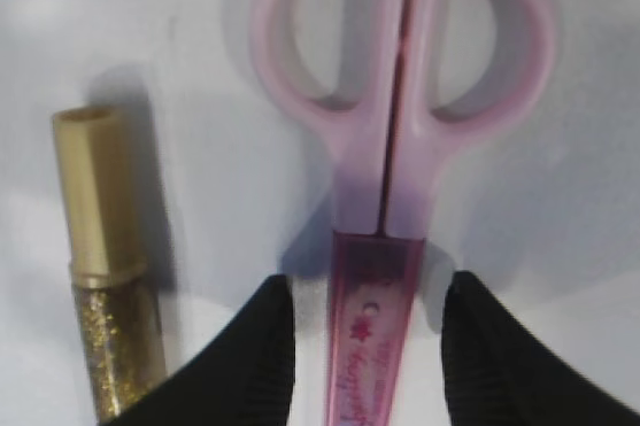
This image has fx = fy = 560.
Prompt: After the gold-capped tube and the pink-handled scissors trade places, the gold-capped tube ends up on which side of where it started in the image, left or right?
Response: right

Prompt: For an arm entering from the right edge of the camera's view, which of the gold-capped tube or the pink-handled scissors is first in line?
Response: the pink-handled scissors

